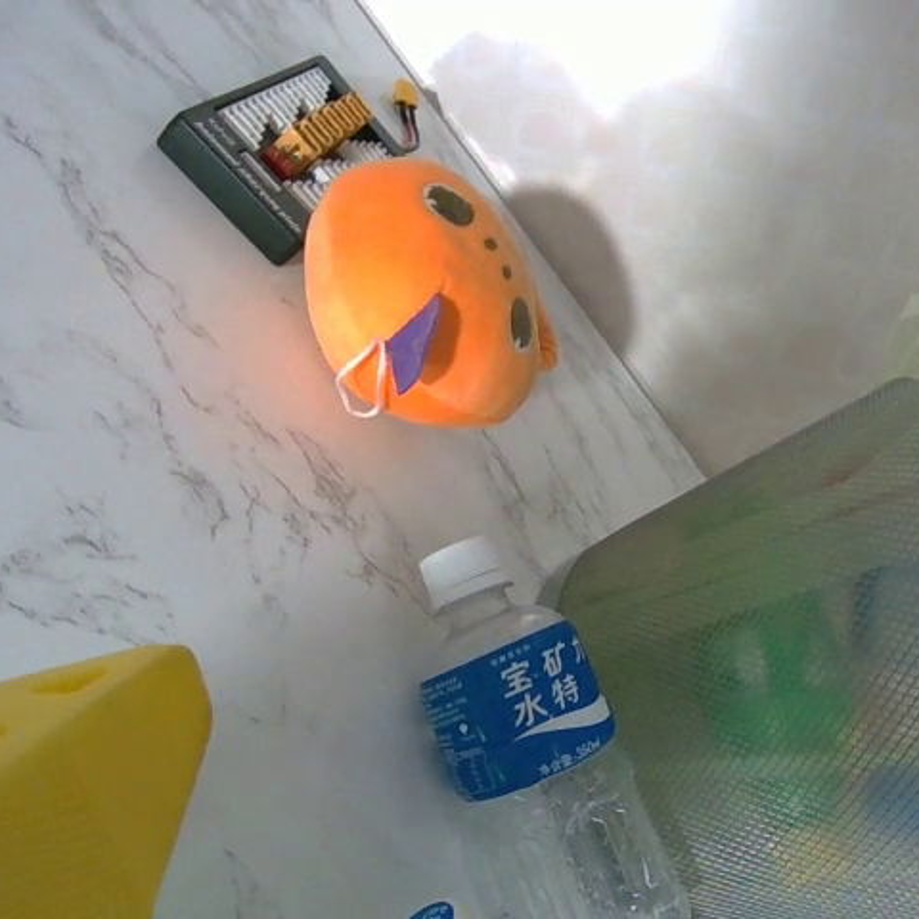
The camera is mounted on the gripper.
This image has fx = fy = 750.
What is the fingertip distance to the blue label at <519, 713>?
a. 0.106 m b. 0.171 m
b. 0.171 m
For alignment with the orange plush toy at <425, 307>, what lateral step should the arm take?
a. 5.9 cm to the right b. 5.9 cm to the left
b. 5.9 cm to the left
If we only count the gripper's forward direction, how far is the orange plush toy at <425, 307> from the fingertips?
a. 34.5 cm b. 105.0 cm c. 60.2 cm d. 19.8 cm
d. 19.8 cm
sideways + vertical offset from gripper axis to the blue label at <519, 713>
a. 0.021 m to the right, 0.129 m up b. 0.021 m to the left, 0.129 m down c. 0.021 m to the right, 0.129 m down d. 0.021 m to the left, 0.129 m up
b. 0.021 m to the left, 0.129 m down
